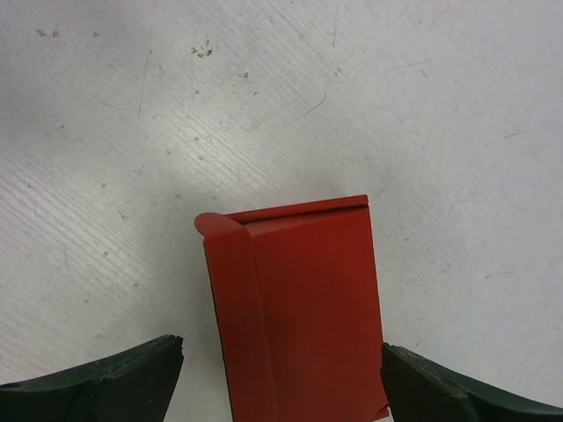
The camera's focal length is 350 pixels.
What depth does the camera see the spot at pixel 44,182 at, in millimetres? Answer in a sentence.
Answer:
Looking through the camera, the spot at pixel 44,182 is about 180mm away.
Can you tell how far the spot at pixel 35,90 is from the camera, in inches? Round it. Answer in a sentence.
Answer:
The z-distance from the camera to the spot at pixel 35,90 is 7in.
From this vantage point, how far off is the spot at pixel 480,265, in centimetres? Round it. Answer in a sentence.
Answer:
The distance from the camera to the spot at pixel 480,265 is 24cm.
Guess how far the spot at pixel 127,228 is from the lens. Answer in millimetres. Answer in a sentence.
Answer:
The range from the camera to the spot at pixel 127,228 is 190mm.
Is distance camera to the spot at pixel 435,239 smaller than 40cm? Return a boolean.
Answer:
true
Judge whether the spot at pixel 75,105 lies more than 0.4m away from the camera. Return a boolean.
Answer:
false
